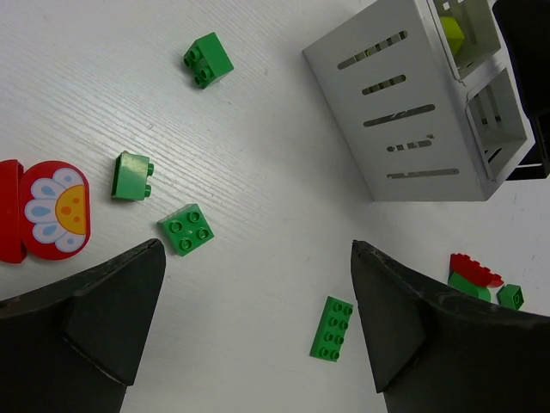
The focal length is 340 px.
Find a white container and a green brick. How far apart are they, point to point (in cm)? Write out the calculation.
White container: pixel (434, 124), depth ≈ 28.4 cm
Green brick: pixel (337, 313), depth ≈ 36.0 cm
Offset across the image ≈ 19.5 cm
Depth offset = 36.0 - 28.4 = 7.6 cm
Distance = sqrt(offset across the image^2 + depth offset^2) = sqrt(19.5^2 + 7.6^2) = 20.9 cm
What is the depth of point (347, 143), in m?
0.377
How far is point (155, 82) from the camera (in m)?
0.273
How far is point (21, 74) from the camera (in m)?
0.228
